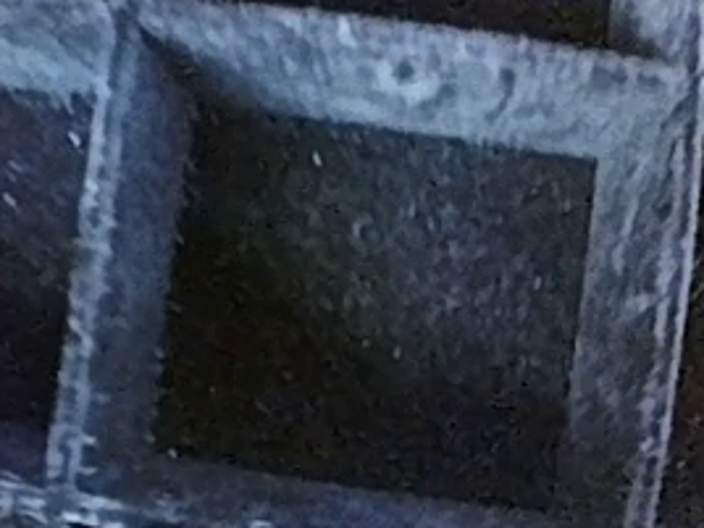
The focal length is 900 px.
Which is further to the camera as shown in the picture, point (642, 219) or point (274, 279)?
point (274, 279)

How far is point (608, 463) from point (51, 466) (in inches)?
3.49

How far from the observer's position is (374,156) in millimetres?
182

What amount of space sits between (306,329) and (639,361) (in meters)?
0.070

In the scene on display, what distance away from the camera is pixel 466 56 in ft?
0.424

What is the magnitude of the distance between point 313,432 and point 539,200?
6.5 centimetres

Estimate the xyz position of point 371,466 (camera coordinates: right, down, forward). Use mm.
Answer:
(4, 40, 178)

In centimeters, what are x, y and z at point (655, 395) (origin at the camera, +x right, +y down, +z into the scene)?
(4.5, 1.9, 12.7)

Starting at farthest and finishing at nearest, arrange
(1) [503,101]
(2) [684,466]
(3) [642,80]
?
(2) [684,466], (1) [503,101], (3) [642,80]

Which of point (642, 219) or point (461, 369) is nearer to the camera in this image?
point (642, 219)

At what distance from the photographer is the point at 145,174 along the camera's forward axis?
0.148 m

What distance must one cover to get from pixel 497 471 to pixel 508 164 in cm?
6.2

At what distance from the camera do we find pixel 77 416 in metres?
0.128

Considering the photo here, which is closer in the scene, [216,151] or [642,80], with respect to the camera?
[642,80]

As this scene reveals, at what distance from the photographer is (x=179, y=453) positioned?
17.8cm

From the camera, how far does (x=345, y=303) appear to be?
0.180 m

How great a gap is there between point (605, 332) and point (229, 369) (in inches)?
2.92

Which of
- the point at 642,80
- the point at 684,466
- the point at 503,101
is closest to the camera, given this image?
the point at 642,80

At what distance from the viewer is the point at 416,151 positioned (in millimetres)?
182

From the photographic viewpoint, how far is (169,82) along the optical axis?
155mm

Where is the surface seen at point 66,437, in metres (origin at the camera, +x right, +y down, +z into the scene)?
(-0.042, 0.026, 0.128)

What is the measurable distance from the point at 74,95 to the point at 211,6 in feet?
0.219

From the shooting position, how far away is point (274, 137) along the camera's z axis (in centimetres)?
18.3
